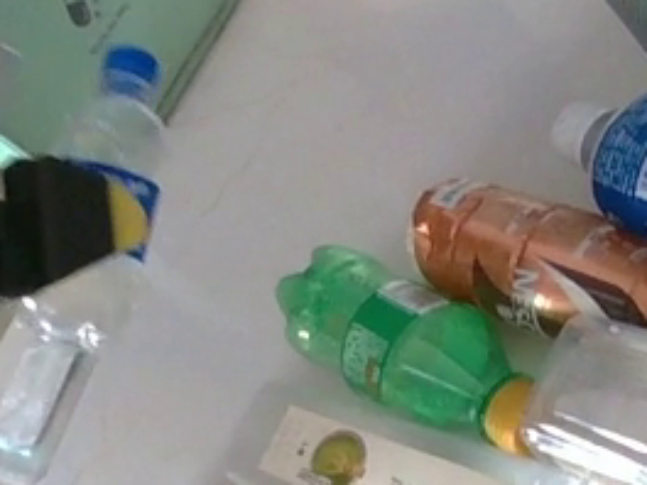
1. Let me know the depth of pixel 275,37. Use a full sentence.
From where the picture was taken, pixel 275,37 is about 771 mm away.
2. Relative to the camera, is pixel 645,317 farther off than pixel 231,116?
No
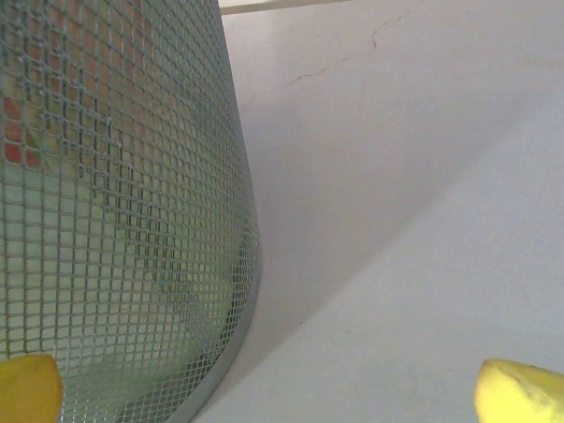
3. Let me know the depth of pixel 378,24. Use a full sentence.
From where the picture was taken, pixel 378,24 is about 345 mm away.
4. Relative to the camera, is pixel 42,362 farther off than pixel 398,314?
No
